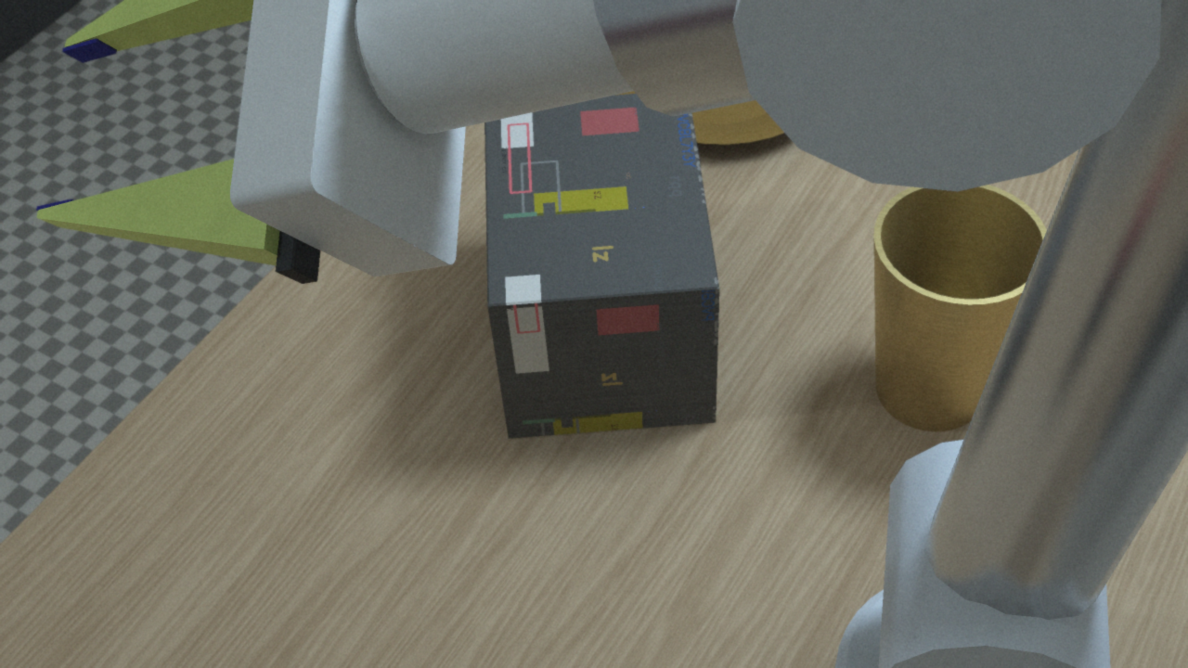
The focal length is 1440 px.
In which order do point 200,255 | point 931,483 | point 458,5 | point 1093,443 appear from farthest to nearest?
point 200,255 > point 931,483 > point 1093,443 > point 458,5

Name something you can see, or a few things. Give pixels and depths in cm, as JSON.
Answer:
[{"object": "cup", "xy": [933, 329], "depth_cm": 63.2}]

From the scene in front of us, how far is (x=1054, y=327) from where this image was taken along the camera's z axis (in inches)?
15.30

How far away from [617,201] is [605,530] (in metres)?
0.153

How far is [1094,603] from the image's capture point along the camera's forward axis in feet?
1.625

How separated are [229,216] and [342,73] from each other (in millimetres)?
53

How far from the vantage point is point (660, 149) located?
691 mm

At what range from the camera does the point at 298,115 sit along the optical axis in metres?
0.337

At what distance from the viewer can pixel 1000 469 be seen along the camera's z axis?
43.8 centimetres

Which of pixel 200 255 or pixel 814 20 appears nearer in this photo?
pixel 814 20

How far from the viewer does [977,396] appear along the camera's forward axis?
2.234 feet

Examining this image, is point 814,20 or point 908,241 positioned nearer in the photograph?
point 814,20

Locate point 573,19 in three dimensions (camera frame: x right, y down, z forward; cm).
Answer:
(-0.5, -7.0, 32.0)

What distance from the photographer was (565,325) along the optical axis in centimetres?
64.5

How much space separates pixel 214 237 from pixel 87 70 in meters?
1.850

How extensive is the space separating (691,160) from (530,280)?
10.5cm

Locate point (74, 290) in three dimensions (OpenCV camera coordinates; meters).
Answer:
(-0.645, -0.054, 1.793)

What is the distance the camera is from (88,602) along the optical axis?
660 mm
